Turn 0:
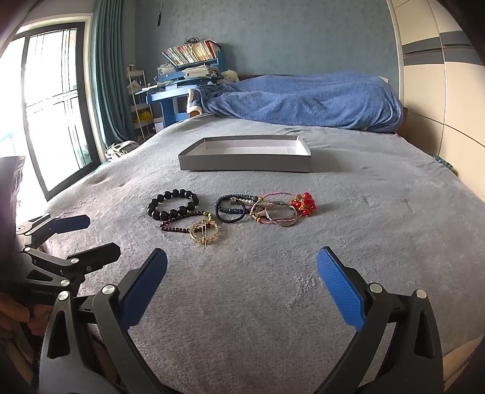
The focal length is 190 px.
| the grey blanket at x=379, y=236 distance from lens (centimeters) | 19.0 |
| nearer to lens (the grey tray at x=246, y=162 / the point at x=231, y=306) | point at x=231, y=306 |
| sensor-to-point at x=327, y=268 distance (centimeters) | 9.4 |
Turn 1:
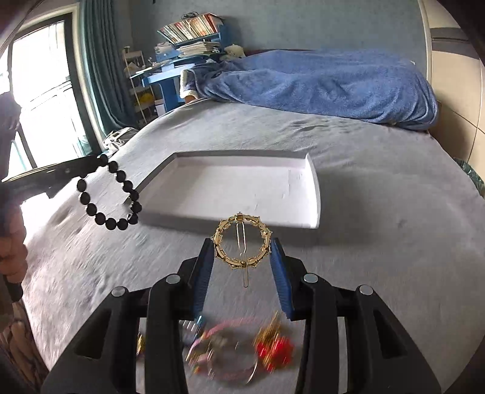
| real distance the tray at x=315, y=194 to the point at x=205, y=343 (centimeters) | 22.5 |
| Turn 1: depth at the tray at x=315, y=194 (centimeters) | 24.3 |
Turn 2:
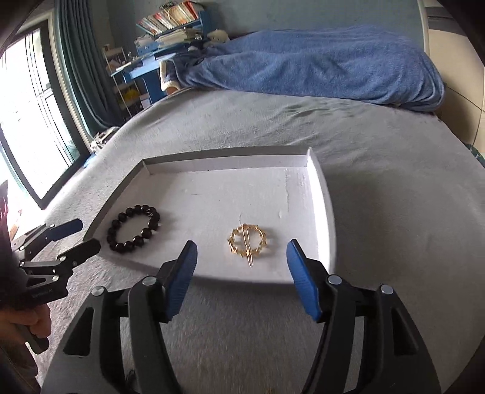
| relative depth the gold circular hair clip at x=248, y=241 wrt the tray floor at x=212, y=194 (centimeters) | -6.9 |
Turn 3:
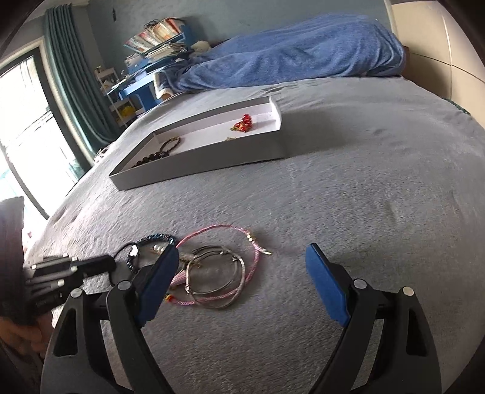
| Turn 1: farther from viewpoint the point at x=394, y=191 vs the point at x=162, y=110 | point at x=162, y=110 |
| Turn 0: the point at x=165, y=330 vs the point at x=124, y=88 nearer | point at x=165, y=330 |
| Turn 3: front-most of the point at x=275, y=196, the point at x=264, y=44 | point at x=275, y=196 |
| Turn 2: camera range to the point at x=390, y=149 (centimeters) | 28.1 |
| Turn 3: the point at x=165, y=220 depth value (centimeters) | 19.6 |
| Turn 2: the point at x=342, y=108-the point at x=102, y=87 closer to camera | point at x=342, y=108 |
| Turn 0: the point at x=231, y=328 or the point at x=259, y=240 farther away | point at x=259, y=240 |
